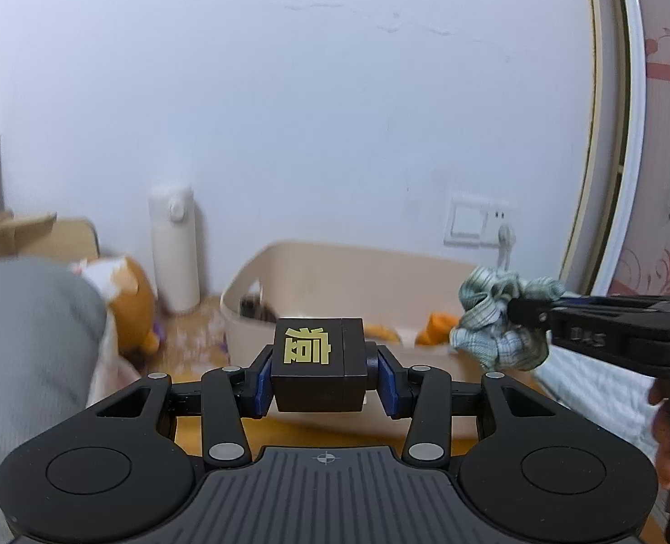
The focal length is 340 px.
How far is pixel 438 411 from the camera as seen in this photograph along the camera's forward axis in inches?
3.02

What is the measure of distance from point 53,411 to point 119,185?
1.226 feet

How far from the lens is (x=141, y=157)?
0.417m

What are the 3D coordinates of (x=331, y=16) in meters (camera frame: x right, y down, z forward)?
(-0.003, -0.380, 0.398)

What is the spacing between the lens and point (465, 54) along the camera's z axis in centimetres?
46.4

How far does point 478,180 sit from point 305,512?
0.627 m

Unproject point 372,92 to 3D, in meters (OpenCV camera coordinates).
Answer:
(0.058, -0.275, 0.464)

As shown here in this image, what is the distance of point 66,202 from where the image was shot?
1.321ft

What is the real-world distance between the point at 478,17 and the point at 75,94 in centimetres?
67.7

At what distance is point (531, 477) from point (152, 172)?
0.524 metres

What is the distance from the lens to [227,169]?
462 mm

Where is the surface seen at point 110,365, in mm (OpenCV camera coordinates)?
(-187, 78, 229)

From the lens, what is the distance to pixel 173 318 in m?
0.446

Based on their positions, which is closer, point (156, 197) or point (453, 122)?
point (156, 197)

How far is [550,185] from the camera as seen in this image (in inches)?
24.35

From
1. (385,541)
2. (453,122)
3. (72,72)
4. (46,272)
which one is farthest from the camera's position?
(453,122)

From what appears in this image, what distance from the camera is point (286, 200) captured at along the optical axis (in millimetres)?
504

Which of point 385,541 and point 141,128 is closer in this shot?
point 385,541

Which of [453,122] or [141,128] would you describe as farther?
[453,122]

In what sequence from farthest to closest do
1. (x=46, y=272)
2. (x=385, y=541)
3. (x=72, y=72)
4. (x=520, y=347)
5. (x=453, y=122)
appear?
(x=453, y=122)
(x=72, y=72)
(x=46, y=272)
(x=520, y=347)
(x=385, y=541)

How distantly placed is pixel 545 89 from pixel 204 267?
29.08 inches

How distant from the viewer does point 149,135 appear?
40.8cm

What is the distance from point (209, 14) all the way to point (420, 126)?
37.5cm
